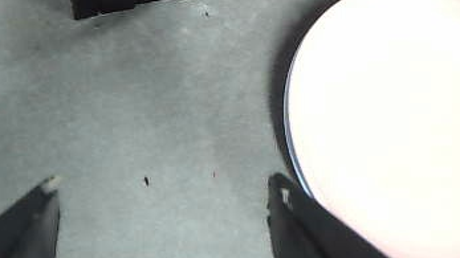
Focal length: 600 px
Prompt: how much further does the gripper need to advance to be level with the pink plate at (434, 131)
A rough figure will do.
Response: 25 centimeters

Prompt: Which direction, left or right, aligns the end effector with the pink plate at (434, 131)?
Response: right

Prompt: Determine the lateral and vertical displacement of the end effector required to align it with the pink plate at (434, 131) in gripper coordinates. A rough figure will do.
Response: right: 18 centimeters and down: 12 centimeters

